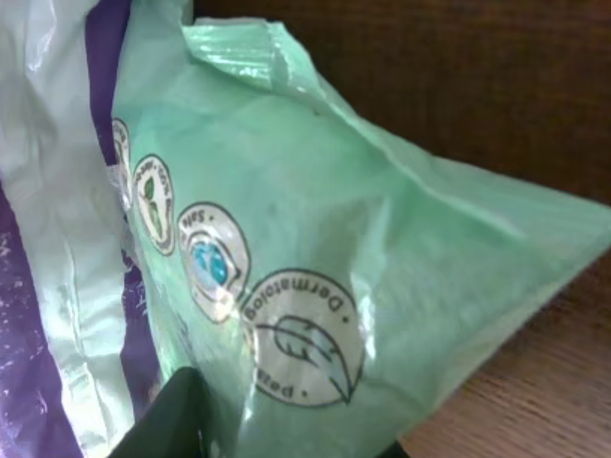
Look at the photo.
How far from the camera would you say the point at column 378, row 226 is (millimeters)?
62 mm
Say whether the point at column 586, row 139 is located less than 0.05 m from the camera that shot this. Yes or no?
no
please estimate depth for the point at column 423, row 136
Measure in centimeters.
7.9 cm
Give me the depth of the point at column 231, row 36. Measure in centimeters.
7.1 cm
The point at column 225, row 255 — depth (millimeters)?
70 mm
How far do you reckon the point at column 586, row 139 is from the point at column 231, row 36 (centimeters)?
5.1 cm
